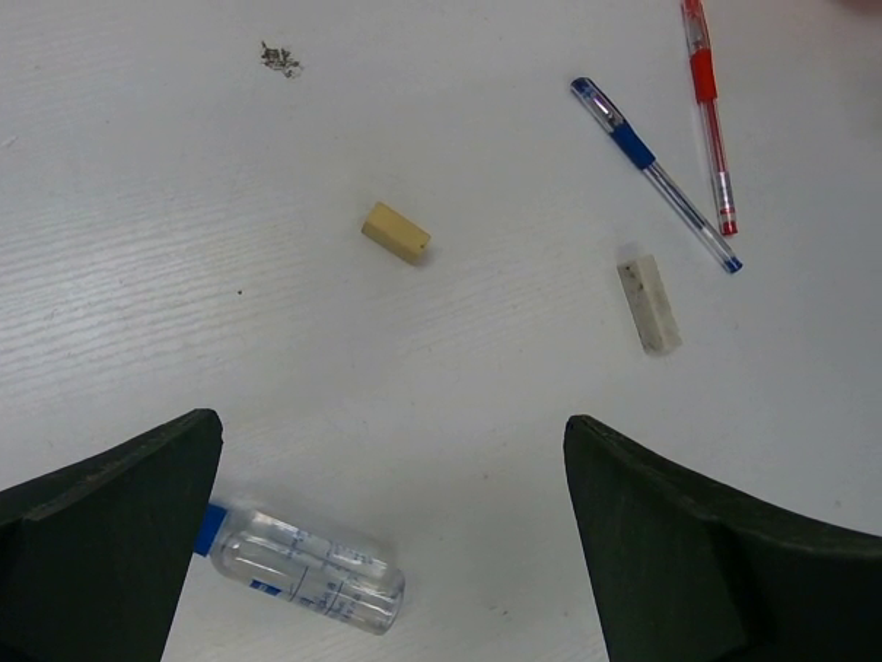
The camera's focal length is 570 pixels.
Is the blue pen at x=588, y=94 on the gripper's line, within 5 centimetres? Format: JSON
Answer:
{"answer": false}
Project the fingertip-to-beige stub at x=388, y=226 vector onto the approach axis: how long is it in centimetres? Round it. Format: JSON
Answer:
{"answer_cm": 15}
How should I move, left or right, to get my gripper in line with the red pen at x=696, y=25? Format: JSON
Answer:
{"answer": "right"}
Quick check: fingertips to the blue pen at x=588, y=94, along the approach axis, how far in centimetres? Round it. Format: JSON
Answer:
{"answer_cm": 24}
